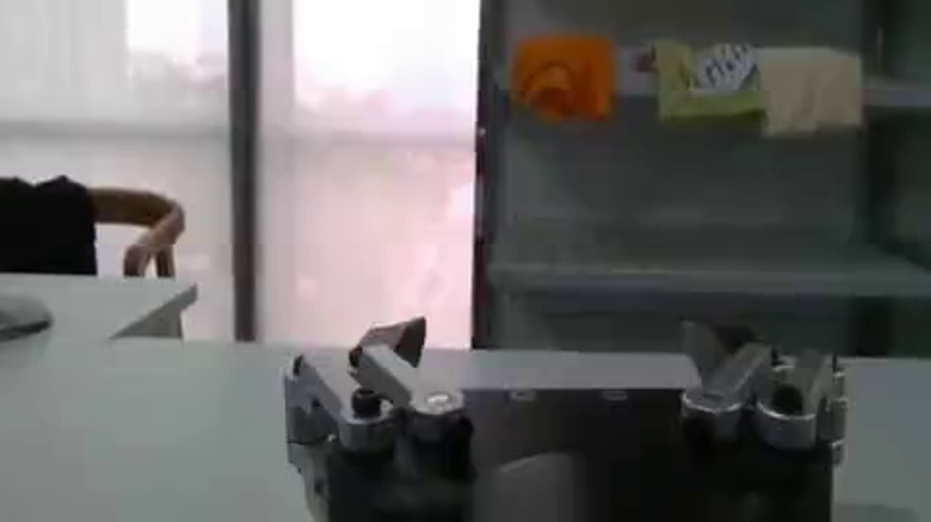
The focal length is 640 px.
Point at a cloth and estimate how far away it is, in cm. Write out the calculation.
Pixel: (565, 62)
Opposite edges: (511, 78), (613, 78)
Size in pixels = 613 − 511 = 102 px
True size ≈ 18.4 cm
Distance = focal length × true size / size in pixels = 640 × 18.4 / 102 = 115.5 cm
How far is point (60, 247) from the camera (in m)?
1.536
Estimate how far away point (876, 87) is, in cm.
118.1
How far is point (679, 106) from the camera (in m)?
1.148
